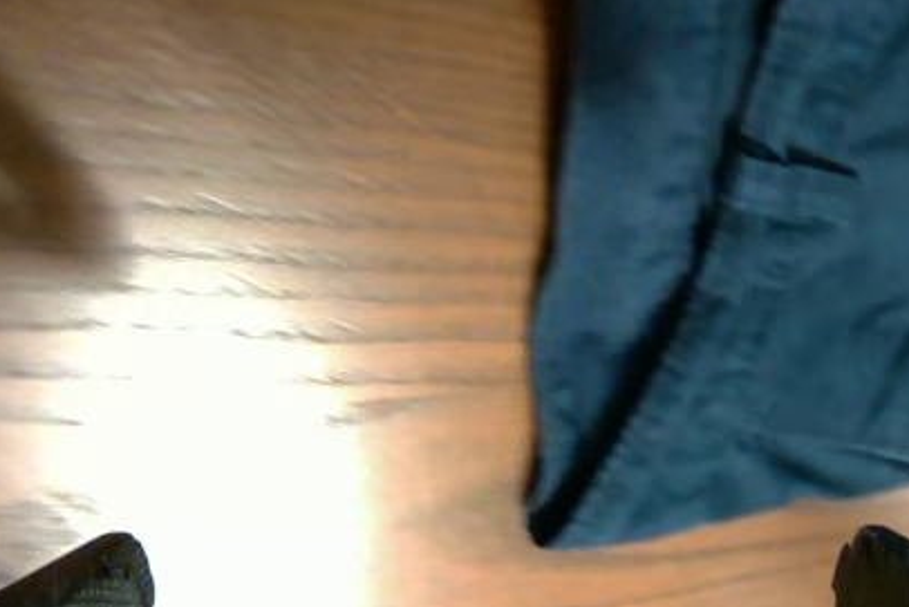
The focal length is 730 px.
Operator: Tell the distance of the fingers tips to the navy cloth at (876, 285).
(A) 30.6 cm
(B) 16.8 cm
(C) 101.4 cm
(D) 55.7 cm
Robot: (B) 16.8 cm
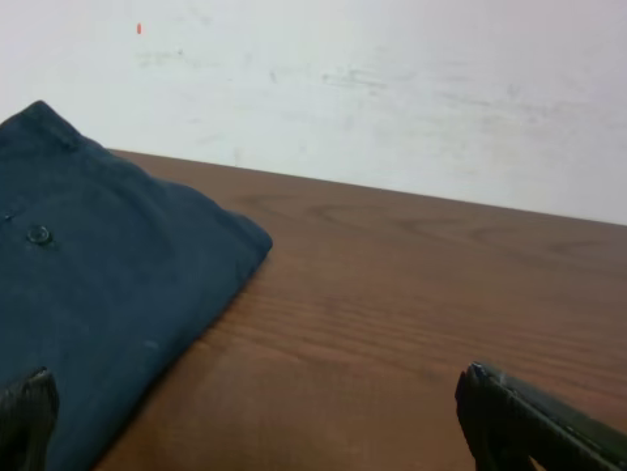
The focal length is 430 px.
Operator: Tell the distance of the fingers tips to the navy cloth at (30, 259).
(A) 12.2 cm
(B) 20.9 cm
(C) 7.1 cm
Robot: (B) 20.9 cm
